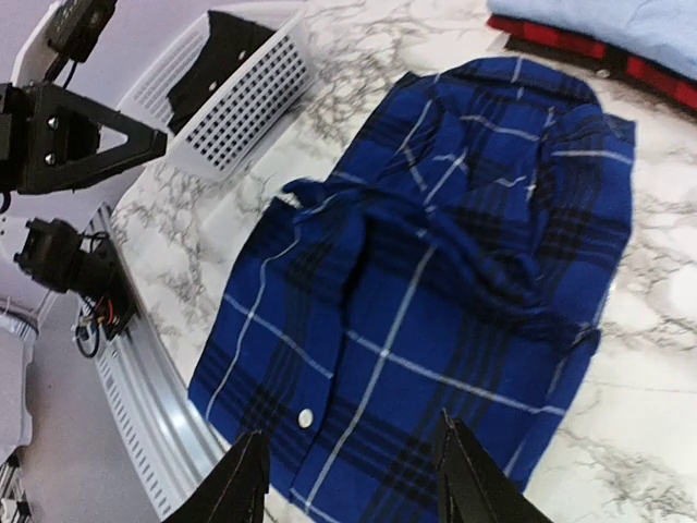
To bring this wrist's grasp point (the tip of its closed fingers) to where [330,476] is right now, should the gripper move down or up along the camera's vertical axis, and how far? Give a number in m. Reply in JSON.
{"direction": "down", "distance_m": 0.095}

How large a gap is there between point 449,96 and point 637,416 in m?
0.308

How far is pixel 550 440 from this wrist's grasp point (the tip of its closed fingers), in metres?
0.153

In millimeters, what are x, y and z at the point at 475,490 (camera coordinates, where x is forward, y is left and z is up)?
(62, -27, -47)

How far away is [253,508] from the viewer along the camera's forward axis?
7.0cm

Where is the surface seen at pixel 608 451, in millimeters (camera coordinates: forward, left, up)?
(177, -174, -125)

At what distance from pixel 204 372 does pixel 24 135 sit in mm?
239

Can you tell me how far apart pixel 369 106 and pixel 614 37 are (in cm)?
26.6

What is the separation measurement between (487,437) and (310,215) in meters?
0.215

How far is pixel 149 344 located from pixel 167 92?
1.462 feet

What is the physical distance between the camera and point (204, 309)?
1.242 feet

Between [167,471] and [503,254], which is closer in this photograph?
[503,254]

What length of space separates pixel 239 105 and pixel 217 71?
0.210 meters

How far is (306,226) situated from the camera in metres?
0.307

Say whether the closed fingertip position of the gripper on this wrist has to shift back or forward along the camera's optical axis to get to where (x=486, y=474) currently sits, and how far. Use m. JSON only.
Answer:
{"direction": "back", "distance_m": 0.028}

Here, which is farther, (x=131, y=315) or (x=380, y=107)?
(x=131, y=315)

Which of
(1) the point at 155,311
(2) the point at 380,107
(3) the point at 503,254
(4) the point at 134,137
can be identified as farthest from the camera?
(1) the point at 155,311

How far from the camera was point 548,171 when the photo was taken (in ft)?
0.813

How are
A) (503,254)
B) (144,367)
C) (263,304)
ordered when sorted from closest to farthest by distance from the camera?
1. (503,254)
2. (263,304)
3. (144,367)

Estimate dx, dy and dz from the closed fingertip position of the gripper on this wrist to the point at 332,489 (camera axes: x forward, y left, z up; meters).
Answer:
(0.126, 0.006, -0.104)

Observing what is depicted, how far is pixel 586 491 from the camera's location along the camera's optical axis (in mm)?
172

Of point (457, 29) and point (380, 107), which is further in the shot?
point (457, 29)

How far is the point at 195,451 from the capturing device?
0.312m

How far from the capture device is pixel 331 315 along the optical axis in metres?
0.267

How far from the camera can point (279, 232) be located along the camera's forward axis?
321 mm

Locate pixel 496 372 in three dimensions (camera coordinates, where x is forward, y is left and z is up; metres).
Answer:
(0.211, -0.097, -0.070)

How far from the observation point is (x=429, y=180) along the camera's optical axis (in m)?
0.295
